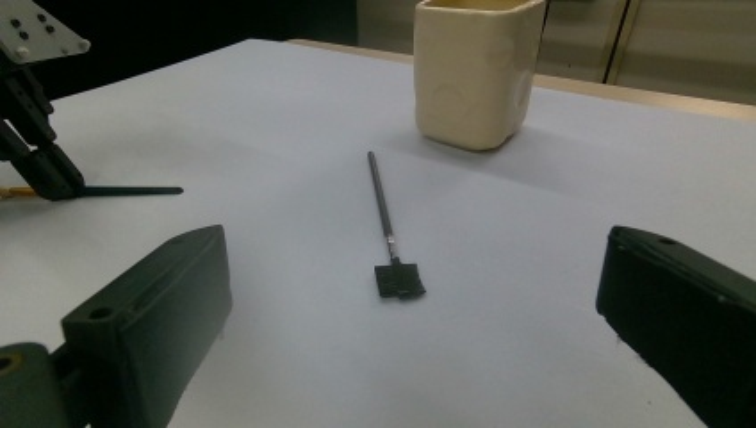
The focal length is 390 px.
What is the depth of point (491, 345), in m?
0.18
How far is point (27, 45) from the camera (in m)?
0.26
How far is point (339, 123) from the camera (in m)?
0.39
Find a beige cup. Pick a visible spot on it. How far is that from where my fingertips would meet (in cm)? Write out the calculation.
Where the fingertips would meet: pixel (407, 242), depth ≈ 11.2 cm
Beige cup: pixel (476, 34), depth ≈ 26.7 cm
Forward = object depth − fingertip depth = 26.7 − 11.2 = 15.5 cm
Right of the fingertips ≈ 6.1 cm
Down from the fingertips ≈ -13.2 cm
Straight-line distance = √(forward² + right² + down²) = √(15.5² + 6.1² + (-13.2)²) = 21.3 cm
